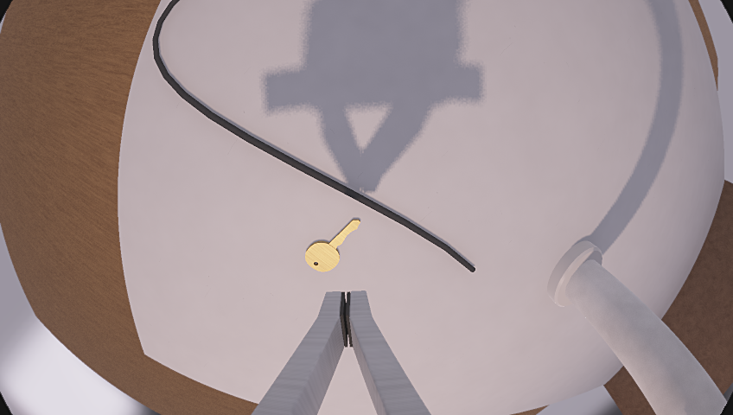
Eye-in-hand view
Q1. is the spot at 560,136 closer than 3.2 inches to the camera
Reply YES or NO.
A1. NO

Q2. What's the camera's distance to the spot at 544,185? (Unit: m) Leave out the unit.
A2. 0.200

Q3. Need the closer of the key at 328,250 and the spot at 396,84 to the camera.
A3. spot at 396,84

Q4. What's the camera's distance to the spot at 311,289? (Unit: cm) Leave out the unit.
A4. 22.0

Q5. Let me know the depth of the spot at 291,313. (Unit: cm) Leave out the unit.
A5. 23.1

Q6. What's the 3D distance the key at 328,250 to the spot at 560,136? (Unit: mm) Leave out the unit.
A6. 234

